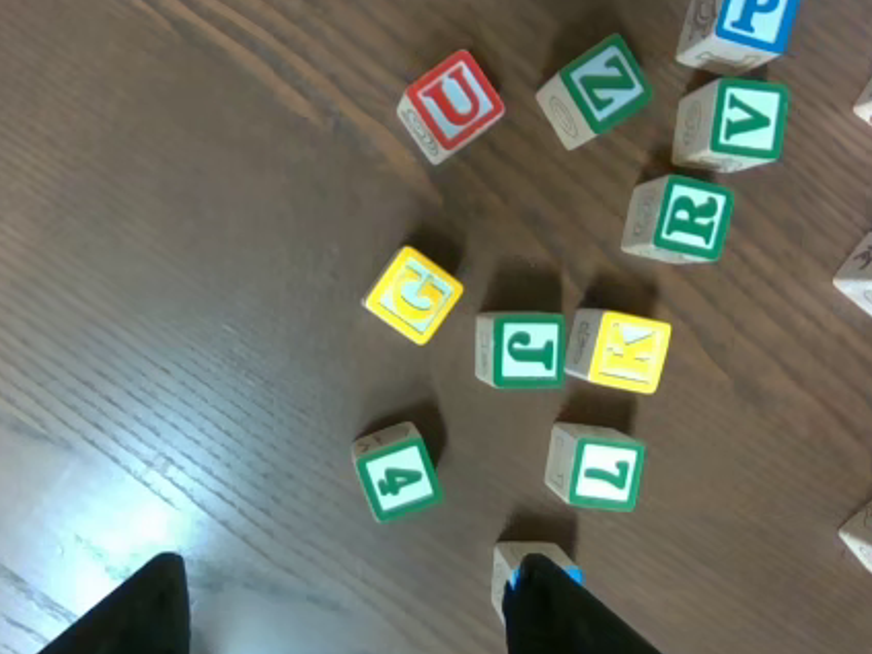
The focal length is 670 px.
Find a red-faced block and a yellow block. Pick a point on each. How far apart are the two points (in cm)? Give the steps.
Red-faced block: at (451, 107), depth: about 26.1 cm
Yellow block: at (414, 295), depth: about 26.8 cm
Difference across the image: about 7.4 cm
Depth difference = 26.8 - 26.1 = 0.7 cm
Total distance = sqrt(difference across the image^2 + depth difference^2) = sqrt(7.4^2 + 0.7^2) = 7.4 cm
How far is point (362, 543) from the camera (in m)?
0.31
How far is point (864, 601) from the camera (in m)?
0.32
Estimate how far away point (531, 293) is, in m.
0.30
